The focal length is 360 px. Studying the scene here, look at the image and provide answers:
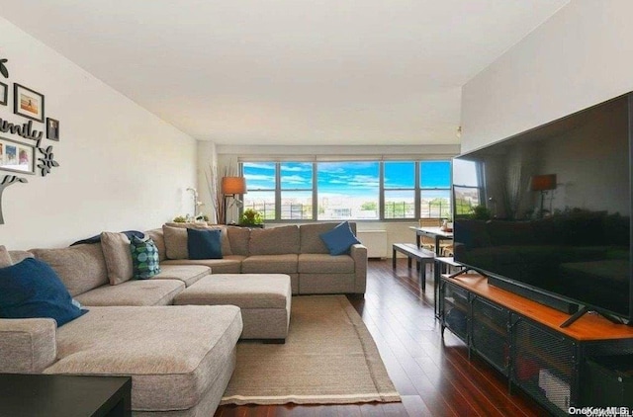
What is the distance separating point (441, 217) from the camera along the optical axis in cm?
756

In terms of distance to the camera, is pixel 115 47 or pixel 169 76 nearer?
pixel 115 47

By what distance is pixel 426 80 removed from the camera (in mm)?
3551

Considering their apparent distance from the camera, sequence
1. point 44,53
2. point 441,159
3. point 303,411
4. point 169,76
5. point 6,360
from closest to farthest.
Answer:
point 6,360 → point 303,411 → point 44,53 → point 169,76 → point 441,159

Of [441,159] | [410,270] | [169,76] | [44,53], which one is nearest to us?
[44,53]

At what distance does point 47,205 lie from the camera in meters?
2.86

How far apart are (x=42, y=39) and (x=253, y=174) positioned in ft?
16.0

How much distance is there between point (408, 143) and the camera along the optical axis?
7324 millimetres

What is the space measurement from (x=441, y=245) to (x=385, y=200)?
68.0 inches

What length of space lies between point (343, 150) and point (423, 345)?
5126mm

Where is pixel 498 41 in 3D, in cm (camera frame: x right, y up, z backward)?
(138, 126, -270)

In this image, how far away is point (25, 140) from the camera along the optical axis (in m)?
2.64

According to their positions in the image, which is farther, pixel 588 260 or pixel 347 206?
pixel 347 206

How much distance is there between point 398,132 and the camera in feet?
20.3

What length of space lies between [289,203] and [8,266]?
5641 mm

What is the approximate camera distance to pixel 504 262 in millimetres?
2418

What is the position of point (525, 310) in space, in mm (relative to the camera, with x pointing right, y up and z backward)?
(1176, -576, -2008)

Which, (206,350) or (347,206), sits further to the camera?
(347,206)

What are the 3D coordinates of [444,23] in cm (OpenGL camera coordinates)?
(87, 126, -243)

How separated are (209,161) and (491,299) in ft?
19.4

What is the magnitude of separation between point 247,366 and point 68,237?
199 centimetres

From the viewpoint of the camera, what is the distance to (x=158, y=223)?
16.7ft

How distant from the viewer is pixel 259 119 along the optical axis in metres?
5.15
